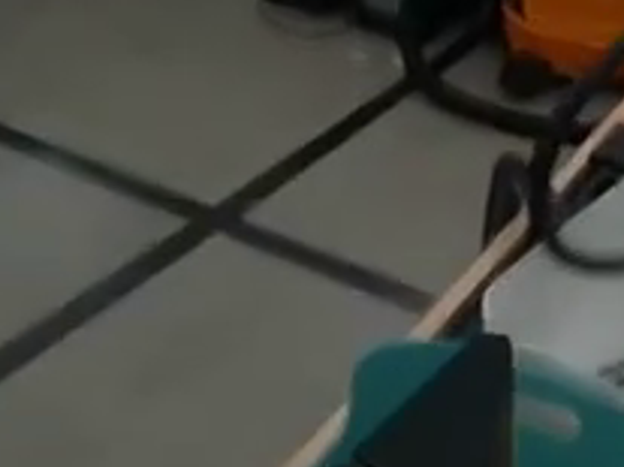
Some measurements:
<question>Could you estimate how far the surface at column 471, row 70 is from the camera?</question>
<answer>It's 273.1 cm away.</answer>
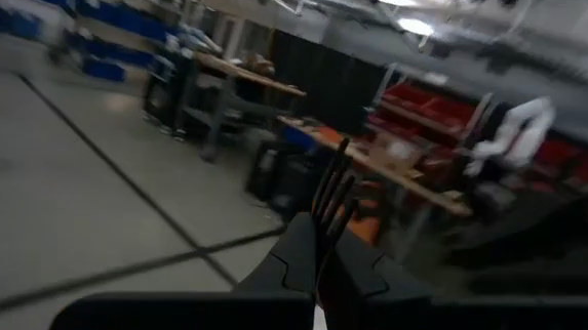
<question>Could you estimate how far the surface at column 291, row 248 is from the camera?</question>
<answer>It's 7.7 cm away.</answer>
